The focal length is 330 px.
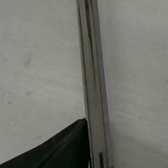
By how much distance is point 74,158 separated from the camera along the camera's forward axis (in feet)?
0.396

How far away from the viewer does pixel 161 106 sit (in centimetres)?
15.6

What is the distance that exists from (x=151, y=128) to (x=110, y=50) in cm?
4.8

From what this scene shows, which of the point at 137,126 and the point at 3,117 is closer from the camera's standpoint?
the point at 137,126

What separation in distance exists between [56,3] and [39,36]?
22mm

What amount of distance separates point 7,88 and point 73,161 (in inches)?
3.08

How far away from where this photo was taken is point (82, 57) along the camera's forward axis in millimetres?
174

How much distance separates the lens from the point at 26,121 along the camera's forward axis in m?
0.175

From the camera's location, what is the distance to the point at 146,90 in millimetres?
160

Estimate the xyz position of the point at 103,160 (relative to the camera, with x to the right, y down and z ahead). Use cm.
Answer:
(1.0, 3.6, 15.6)

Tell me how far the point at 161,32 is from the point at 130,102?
0.041 m

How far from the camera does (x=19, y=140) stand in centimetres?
17.3

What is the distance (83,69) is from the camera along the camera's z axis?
0.172 m

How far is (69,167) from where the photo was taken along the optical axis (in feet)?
0.376

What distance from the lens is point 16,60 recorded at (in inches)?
7.41

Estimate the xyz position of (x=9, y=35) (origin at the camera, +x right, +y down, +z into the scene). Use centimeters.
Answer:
(-4.1, -2.8, 19.5)

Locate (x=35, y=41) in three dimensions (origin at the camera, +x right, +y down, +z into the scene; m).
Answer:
(-0.026, -0.023, 0.189)

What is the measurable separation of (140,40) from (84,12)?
0.035m
